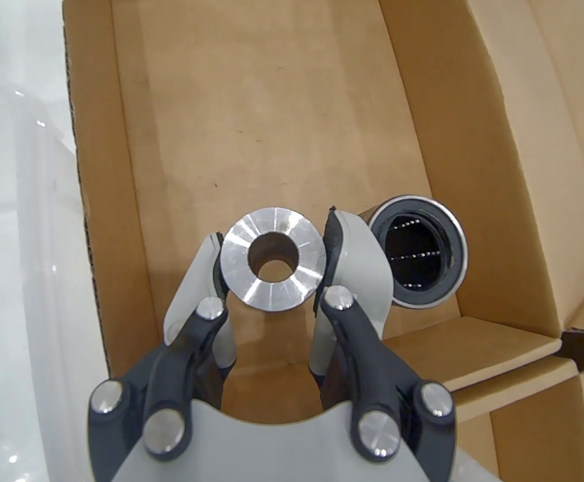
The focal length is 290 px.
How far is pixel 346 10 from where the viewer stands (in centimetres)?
21.4

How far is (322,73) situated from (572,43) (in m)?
0.29

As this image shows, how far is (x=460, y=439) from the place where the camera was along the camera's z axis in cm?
20.1

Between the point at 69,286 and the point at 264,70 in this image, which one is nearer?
the point at 69,286

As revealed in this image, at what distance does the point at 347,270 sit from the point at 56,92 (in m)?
0.22

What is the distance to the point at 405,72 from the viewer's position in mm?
211

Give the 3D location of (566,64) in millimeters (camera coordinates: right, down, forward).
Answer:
(282, -180, 271)

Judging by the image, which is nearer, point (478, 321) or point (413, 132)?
point (478, 321)

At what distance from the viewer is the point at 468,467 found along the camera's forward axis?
14.0 centimetres

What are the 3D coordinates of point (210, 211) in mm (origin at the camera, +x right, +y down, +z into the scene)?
(-54, -19, 183)

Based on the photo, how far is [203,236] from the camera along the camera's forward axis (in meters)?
0.18

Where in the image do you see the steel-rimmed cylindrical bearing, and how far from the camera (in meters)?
(419, 260), 0.140 meters

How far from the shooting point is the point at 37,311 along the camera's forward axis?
0.537 feet

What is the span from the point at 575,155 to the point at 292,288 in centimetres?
29.9

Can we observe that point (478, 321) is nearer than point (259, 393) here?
No

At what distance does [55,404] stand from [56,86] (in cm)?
20.3

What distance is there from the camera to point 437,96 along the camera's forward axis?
7.48 inches

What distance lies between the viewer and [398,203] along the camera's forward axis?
0.13m

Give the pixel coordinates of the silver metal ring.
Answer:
(272, 267)
